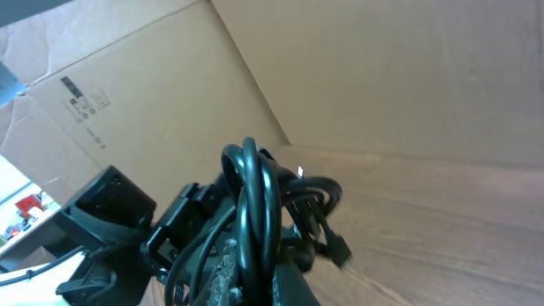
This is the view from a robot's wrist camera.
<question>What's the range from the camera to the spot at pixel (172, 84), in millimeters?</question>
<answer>The spot at pixel (172, 84) is at a depth of 987 millimeters.</answer>
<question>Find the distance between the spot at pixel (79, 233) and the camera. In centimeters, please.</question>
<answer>Measured from the camera, the spot at pixel (79, 233) is 25.2 centimeters away.</answer>
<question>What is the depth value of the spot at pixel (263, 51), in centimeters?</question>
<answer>The spot at pixel (263, 51) lies at roughly 96.5 centimeters from the camera.</answer>
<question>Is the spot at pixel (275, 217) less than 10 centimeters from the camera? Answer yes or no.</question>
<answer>yes</answer>
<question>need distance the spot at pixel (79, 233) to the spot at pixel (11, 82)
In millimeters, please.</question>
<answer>Between the spot at pixel (79, 233) and the spot at pixel (11, 82), the distance is 774 millimeters.</answer>
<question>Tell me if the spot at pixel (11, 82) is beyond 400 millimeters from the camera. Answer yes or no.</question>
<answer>yes</answer>
